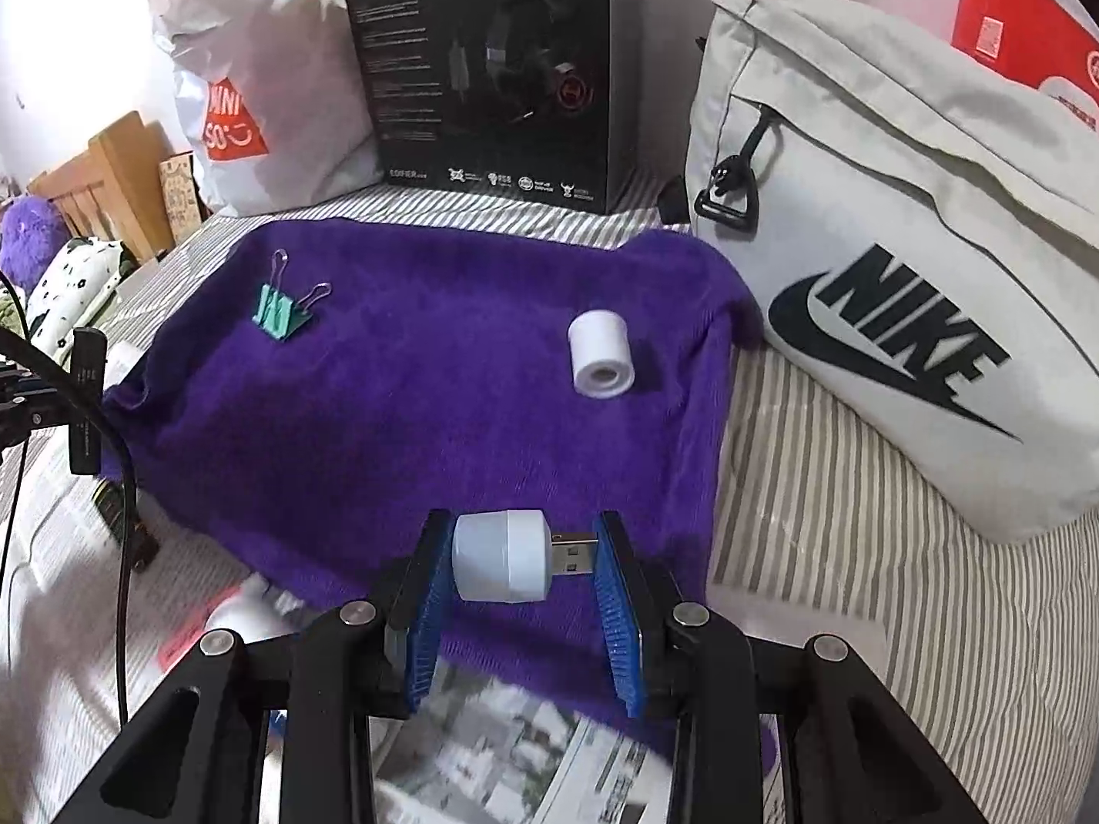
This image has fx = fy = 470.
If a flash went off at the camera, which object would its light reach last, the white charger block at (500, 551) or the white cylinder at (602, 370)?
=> The white cylinder.
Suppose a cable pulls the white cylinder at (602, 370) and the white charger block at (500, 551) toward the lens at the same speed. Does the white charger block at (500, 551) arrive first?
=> Yes.
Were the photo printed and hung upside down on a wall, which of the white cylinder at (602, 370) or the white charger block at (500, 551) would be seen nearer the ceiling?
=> The white charger block.
